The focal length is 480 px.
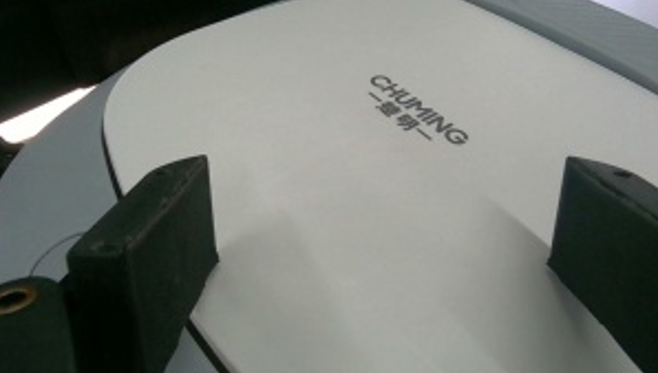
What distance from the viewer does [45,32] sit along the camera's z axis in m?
1.168

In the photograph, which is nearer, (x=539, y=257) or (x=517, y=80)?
(x=539, y=257)

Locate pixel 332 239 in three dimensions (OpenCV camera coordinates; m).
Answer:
(0.001, 0.013, 0.122)

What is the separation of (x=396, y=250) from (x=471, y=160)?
1.56 inches

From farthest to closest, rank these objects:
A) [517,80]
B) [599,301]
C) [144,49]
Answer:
[144,49]
[517,80]
[599,301]

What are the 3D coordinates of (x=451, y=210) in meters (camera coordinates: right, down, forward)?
(0.033, 0.006, 0.128)

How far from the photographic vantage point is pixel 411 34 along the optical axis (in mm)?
180

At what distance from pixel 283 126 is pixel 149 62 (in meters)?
0.061

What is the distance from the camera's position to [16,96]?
1.223 m

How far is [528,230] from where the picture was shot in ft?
0.407

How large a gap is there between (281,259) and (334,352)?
0.087 ft

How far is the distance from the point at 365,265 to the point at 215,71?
0.092 meters

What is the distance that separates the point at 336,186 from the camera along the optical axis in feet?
0.438

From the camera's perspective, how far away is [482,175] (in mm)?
136

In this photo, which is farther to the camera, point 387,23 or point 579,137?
point 387,23

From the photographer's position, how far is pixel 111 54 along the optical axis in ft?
4.298

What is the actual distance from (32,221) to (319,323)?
8.2 centimetres

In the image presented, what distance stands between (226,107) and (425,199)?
71 millimetres

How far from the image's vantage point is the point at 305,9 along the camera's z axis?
0.633 feet

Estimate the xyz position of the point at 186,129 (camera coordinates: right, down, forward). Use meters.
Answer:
(-0.044, -0.018, 0.149)

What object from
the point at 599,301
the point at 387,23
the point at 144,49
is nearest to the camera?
the point at 599,301

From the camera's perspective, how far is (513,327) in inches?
4.21
